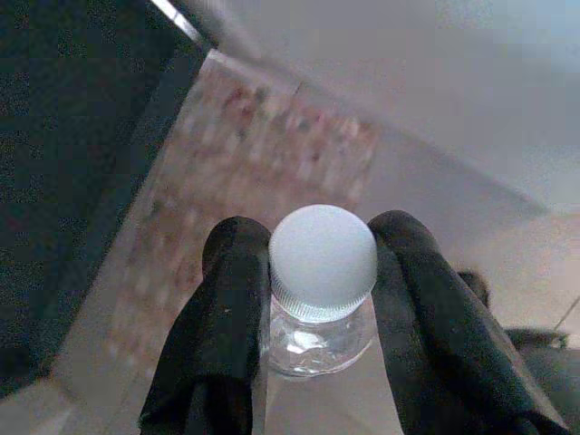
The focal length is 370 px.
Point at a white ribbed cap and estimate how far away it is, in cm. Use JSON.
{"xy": [323, 248], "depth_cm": 9.1}
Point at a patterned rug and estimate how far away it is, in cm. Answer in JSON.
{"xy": [250, 151], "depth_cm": 72.5}
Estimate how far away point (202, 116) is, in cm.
74.4
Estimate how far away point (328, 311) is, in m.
0.09
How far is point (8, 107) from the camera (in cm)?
43.4
